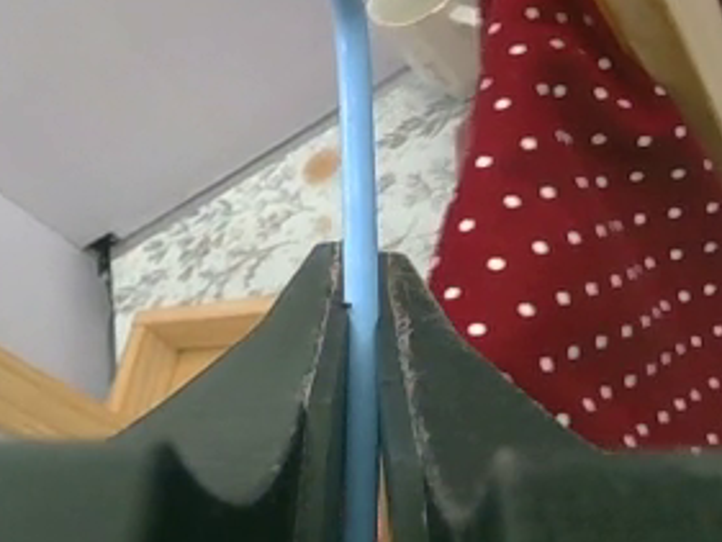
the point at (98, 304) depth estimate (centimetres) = 100.6
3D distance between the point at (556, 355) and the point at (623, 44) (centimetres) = 8.6
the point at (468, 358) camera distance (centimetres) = 10.1
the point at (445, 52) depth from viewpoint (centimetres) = 78.8
